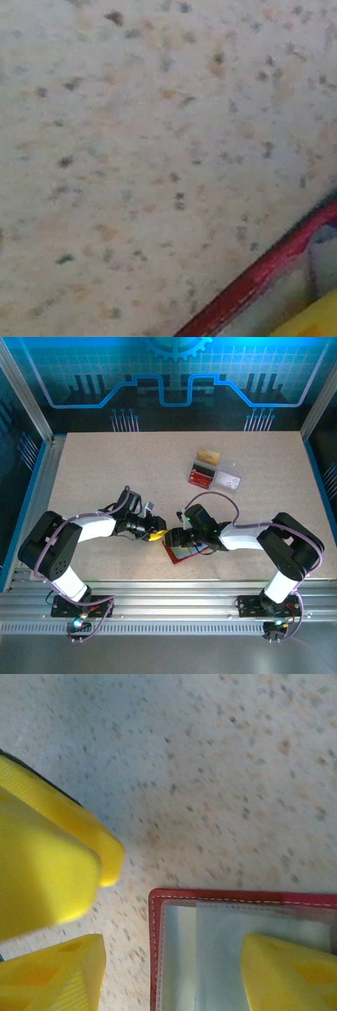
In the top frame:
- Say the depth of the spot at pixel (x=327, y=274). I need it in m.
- about 0.151 metres
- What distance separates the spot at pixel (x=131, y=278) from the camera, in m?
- about 0.112 metres
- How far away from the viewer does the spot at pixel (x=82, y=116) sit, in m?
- about 0.096 metres
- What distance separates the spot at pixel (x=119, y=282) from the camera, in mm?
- about 111 millimetres
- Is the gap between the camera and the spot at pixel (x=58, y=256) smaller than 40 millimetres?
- nope
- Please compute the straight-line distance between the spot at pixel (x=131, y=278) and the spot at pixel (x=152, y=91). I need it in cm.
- about 3.3 centimetres
